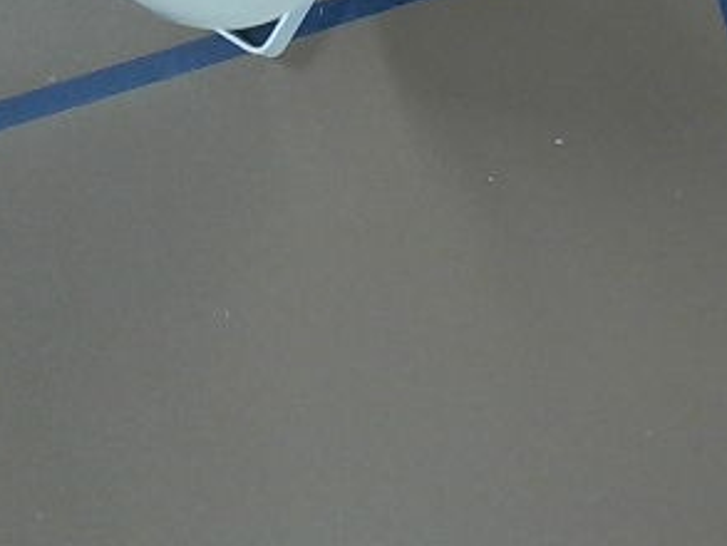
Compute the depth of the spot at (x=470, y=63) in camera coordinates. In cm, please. Roughly 37.9 centimeters from the viewpoint.
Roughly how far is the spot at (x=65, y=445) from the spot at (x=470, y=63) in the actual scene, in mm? Estimated: 193 millimeters.
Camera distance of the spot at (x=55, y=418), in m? Close to 0.425 meters.
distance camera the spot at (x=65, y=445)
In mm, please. Somewhere near 425 millimeters.
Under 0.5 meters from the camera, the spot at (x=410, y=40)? yes
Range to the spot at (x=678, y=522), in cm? Depth: 37.2 centimeters.
